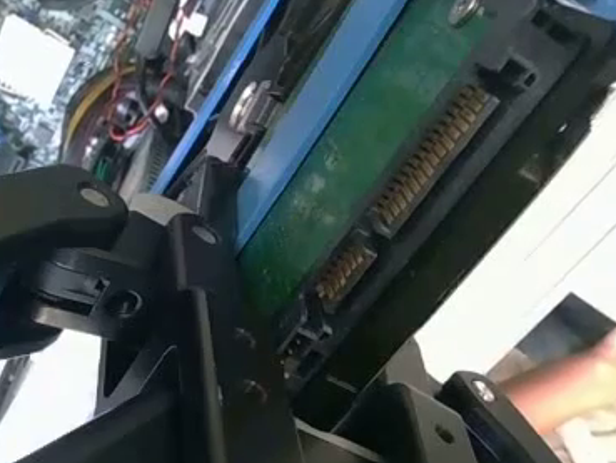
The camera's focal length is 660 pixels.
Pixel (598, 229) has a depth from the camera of 52.9 centimetres.
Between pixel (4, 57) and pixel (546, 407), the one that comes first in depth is pixel (4, 57).
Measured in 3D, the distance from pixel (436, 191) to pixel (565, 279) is 48.7 centimetres.
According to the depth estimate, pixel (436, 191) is 10.3 centimetres from the camera.
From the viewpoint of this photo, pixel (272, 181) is 12.9 centimetres away.
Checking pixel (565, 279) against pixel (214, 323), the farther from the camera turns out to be pixel (565, 279).
